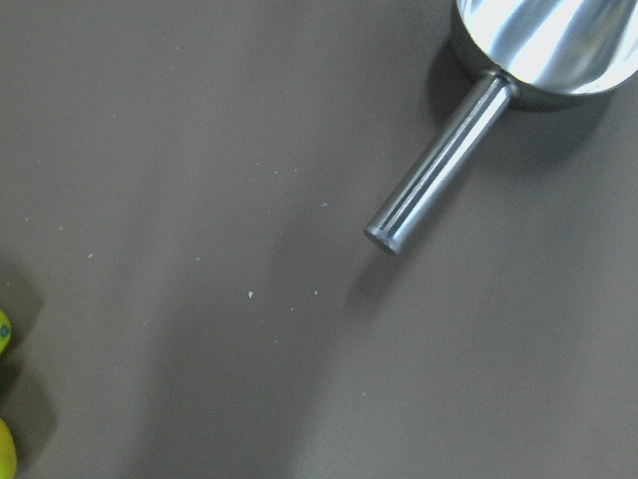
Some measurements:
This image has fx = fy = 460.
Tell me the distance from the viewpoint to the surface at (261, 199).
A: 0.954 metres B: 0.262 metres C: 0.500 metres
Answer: B: 0.262 metres
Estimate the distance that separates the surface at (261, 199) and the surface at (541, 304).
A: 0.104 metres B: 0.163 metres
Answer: B: 0.163 metres
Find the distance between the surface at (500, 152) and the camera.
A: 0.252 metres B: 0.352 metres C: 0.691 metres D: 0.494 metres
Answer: A: 0.252 metres
